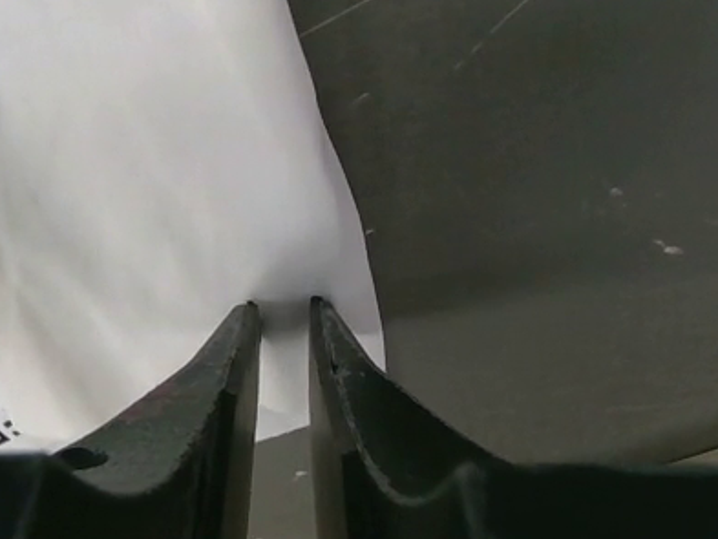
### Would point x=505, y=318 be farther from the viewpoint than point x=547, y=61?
Yes

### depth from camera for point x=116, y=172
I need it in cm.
13 centimeters.

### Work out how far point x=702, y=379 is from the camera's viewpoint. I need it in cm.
The camera is 17 centimeters from point x=702, y=379.

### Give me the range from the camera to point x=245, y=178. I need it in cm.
13 centimeters from the camera.

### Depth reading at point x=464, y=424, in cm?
18 centimeters or so.

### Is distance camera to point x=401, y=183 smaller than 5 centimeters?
No

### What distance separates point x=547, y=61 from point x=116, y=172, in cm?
That's roughly 8 centimeters.

